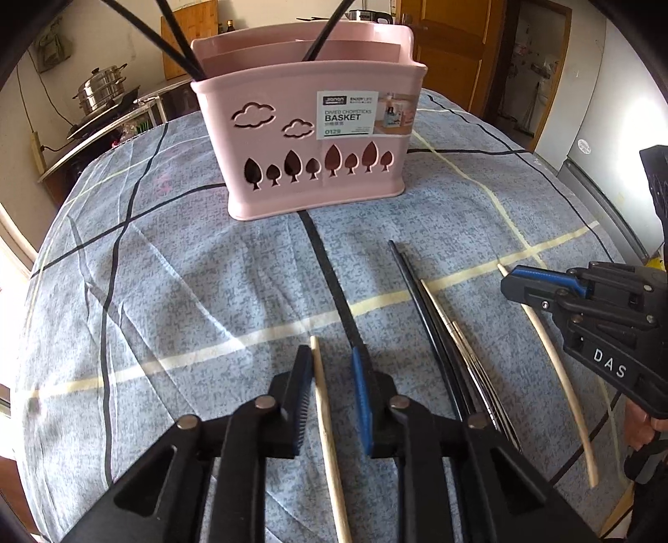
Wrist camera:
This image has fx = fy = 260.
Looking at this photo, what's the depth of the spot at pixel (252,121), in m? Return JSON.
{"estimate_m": 0.123}
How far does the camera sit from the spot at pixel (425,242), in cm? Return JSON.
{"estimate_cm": 16.7}
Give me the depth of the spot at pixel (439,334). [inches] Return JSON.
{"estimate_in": 5.1}
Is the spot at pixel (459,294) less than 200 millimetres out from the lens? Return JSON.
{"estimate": true}
